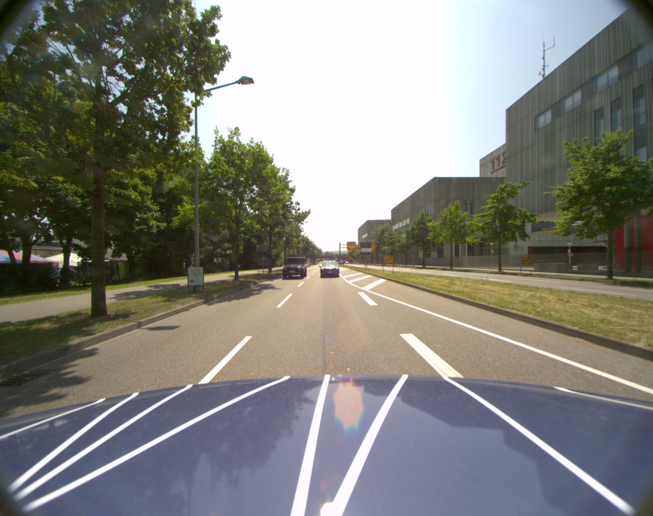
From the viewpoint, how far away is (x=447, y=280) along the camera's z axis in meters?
14.0

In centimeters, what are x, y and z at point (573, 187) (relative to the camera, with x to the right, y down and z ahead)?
(1768, -523, 1649)

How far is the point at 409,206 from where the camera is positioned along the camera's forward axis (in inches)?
2851

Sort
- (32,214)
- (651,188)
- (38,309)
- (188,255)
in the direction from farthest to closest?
(188,255), (651,188), (32,214), (38,309)

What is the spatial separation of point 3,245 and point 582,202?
3614 cm

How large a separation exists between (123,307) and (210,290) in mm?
4279

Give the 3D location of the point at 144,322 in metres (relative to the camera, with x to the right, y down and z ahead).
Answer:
(-4.87, 1.65, 6.10)

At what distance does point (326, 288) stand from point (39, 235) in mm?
15486

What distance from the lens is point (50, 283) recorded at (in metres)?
15.6

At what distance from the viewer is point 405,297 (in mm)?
9656

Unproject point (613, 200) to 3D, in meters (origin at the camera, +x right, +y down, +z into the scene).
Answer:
(18.12, -3.82, 14.56)

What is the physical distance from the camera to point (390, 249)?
65064 mm

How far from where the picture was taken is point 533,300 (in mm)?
7415

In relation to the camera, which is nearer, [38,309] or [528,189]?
[38,309]

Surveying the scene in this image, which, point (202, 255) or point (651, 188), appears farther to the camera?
point (202, 255)

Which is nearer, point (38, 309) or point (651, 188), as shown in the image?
point (38, 309)

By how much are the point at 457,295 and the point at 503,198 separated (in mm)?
23265

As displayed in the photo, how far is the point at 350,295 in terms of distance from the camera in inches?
413

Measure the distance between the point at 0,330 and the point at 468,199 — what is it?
220 ft

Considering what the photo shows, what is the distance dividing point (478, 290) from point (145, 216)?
22.9 m

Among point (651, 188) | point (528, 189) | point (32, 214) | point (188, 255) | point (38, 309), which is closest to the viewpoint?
point (38, 309)

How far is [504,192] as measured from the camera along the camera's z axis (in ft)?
84.7

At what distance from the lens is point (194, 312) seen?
25.8 ft
